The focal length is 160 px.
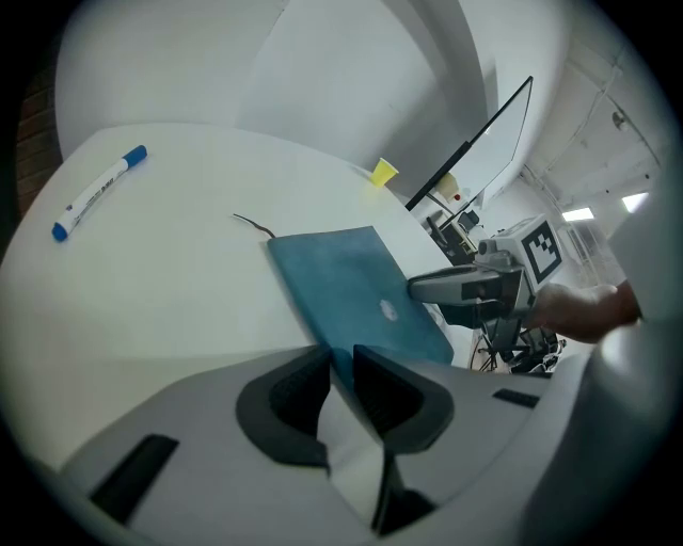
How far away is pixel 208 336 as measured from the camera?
0.072 meters

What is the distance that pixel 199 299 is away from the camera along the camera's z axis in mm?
79

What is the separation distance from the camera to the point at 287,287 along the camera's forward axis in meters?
0.119

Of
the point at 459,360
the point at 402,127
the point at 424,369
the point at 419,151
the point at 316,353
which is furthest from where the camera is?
the point at 419,151

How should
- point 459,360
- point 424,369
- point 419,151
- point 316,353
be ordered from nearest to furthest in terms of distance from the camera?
point 424,369
point 316,353
point 459,360
point 419,151

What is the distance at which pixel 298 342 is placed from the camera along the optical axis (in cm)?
10.0

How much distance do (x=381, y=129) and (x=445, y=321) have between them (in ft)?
2.499

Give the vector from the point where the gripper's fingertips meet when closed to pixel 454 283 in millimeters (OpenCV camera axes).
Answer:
(109, -41, 35)

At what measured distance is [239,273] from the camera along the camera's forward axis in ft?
0.338

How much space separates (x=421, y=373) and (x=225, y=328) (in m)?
0.109

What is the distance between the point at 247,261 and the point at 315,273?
57mm

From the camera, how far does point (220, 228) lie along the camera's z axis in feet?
0.364

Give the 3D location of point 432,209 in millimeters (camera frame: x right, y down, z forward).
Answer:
(1107, -742, 1709)

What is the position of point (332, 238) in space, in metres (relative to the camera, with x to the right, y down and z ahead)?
(-0.008, -0.034, 0.162)

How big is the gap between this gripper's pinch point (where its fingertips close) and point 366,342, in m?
0.028

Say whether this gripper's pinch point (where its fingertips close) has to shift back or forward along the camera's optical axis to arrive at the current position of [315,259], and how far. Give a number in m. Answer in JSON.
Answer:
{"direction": "forward", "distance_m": 0.034}

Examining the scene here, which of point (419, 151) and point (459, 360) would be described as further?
point (419, 151)

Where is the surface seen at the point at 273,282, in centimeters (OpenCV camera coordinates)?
(-5.0, 0.8, 11.5)

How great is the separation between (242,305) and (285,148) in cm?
33.0

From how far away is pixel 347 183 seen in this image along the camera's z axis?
0.322 meters

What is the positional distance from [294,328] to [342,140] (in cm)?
69.9

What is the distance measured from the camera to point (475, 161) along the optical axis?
584 millimetres

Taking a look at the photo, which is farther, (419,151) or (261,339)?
(419,151)

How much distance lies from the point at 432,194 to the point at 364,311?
2.722ft

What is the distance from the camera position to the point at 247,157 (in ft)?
0.608

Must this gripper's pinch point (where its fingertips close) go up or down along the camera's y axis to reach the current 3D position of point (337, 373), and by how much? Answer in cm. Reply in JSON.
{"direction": "down", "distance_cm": 2.8}
